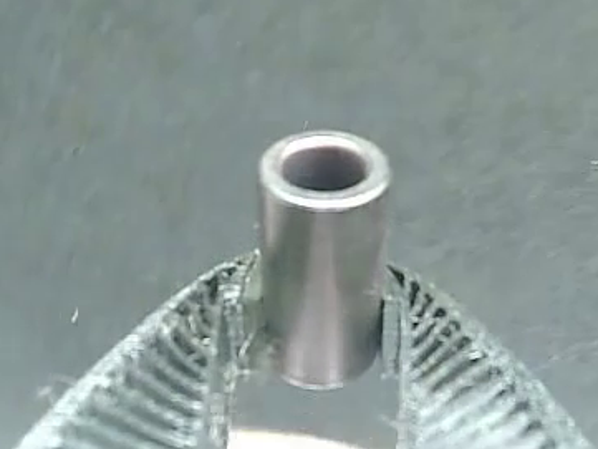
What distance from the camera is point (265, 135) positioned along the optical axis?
240 millimetres

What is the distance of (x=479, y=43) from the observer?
24.1 cm

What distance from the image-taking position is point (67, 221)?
0.24 meters

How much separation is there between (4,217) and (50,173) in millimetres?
19

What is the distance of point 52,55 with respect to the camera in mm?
237

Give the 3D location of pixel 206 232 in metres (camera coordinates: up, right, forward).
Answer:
(-0.002, -0.029, 0.240)

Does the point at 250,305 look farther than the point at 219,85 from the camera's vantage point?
No

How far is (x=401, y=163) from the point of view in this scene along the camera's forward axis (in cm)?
24.2

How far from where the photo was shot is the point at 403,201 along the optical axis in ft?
0.80

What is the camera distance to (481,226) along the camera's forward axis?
0.24 metres

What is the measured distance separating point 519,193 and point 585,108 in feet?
0.12

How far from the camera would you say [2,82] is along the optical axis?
0.24 meters

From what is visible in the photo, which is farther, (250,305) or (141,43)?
(141,43)

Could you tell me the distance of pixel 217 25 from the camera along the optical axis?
23.8cm

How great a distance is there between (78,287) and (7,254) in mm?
24

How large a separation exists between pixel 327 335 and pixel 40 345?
0.16 metres

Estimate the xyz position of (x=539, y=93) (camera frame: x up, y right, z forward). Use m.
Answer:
(0.043, 0.079, 0.242)

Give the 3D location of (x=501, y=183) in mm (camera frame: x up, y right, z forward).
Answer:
(13, 66, 243)

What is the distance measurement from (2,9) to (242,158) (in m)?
0.09

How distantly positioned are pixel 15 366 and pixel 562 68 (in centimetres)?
19.7
